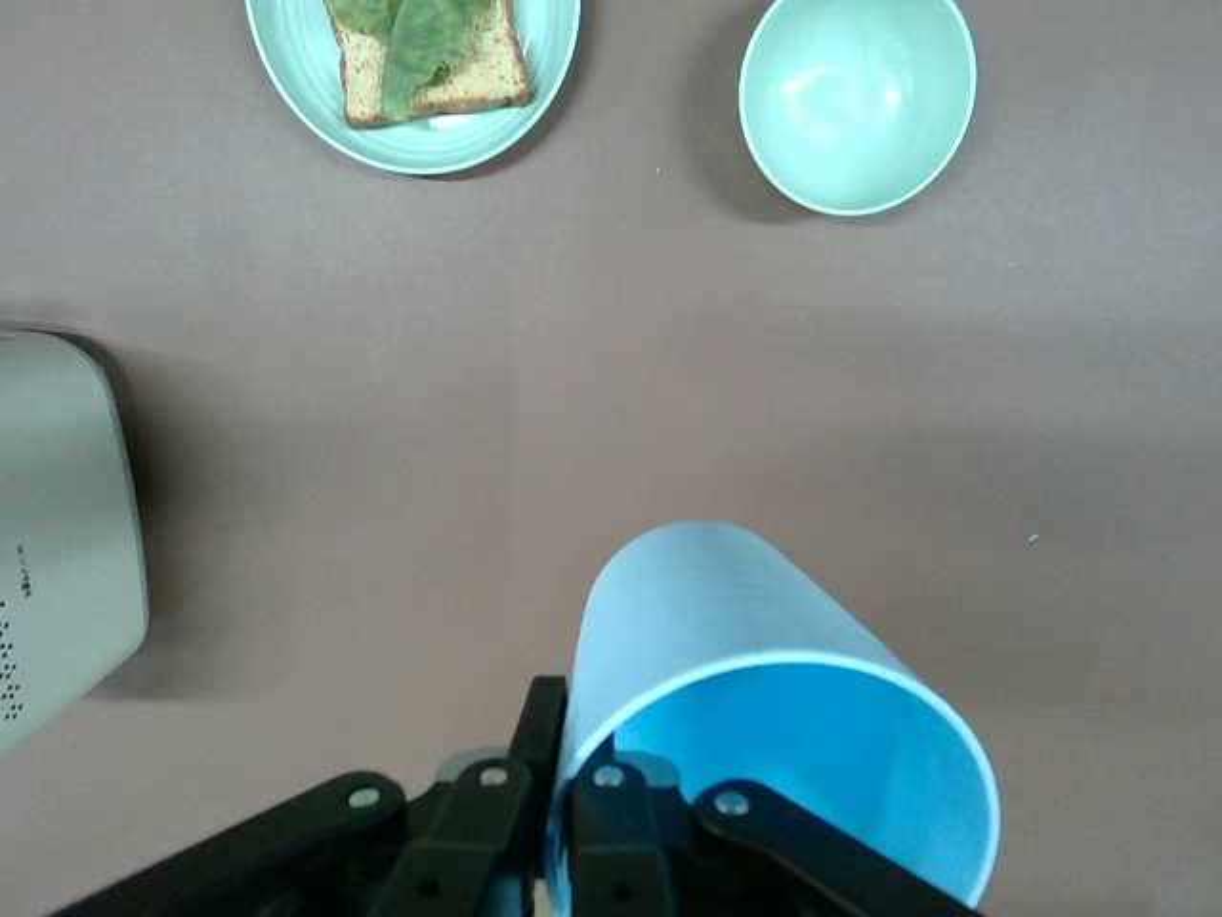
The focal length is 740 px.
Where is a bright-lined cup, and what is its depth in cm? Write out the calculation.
Location: (718, 663)
Endpoints: (568, 719), (952, 710)
Size in pixels = sqrt((952 - 568)^2 + (719 - 710)^2) = 384 px
Real size: about 6.6 cm
Distance = focal length * real size / size in pixels = 740 * 6.6 / 384 = 12.7 cm
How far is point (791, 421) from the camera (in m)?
0.525
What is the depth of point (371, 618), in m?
0.567
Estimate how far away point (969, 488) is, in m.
0.538
